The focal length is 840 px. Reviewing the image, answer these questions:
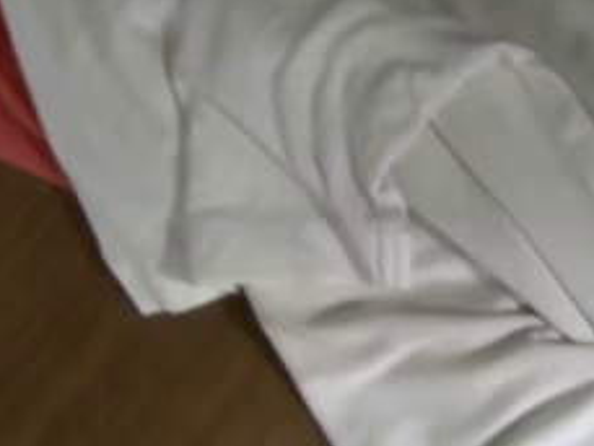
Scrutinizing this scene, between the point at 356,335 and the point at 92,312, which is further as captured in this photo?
the point at 92,312

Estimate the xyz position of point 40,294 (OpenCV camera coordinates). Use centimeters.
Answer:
(-8.9, 2.6, 30.9)

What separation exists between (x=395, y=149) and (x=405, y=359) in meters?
0.070

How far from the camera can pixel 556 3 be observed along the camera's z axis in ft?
0.969

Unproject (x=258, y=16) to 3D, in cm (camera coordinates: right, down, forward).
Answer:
(-1.2, -6.7, 28.3)

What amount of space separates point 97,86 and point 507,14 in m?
0.143

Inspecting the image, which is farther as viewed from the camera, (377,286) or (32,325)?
(32,325)

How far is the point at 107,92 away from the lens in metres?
0.293

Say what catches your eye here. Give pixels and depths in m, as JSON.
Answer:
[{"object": "white garment", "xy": [566, 270], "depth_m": 0.266}]

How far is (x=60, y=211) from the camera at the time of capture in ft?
1.027

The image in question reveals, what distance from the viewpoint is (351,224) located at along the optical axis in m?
0.277

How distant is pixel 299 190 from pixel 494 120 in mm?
68

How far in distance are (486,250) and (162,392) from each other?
0.409 ft

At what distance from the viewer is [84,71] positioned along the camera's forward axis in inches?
11.60

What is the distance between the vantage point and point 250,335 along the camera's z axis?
1.000ft

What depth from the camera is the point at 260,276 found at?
28.2cm

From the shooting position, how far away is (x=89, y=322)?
0.307 metres
